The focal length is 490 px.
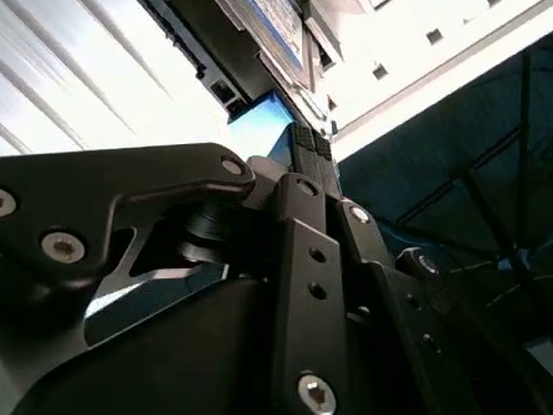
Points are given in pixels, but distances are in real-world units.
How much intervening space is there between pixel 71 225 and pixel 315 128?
0.114 m

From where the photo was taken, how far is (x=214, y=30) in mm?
155

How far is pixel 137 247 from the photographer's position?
9.8 centimetres

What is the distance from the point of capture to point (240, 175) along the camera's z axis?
0.370ft

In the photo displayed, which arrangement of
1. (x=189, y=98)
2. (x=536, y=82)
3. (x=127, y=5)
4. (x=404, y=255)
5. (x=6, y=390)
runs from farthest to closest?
(x=536, y=82)
(x=189, y=98)
(x=127, y=5)
(x=404, y=255)
(x=6, y=390)

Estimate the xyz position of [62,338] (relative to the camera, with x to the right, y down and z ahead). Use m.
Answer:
(-0.031, 0.019, 0.071)

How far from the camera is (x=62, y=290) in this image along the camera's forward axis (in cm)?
6.8

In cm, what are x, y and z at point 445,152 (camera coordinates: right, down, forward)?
(43.1, -14.2, 125.2)

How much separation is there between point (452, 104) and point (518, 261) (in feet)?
1.319

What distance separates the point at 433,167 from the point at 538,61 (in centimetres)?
34.3

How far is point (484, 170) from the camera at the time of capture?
1.283 metres

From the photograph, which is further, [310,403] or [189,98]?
[189,98]

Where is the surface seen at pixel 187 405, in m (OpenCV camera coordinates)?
(-0.012, 0.026, 0.064)

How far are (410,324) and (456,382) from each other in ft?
0.039

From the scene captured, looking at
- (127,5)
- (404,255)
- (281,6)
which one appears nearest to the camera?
(404,255)

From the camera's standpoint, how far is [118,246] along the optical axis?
0.095 metres

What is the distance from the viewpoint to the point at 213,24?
154 millimetres

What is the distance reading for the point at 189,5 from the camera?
15.1cm

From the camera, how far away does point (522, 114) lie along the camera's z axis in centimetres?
118.1

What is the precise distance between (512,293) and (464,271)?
185 mm

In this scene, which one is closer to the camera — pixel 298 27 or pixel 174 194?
pixel 174 194

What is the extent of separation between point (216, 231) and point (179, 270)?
12mm

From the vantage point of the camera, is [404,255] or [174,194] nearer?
[174,194]
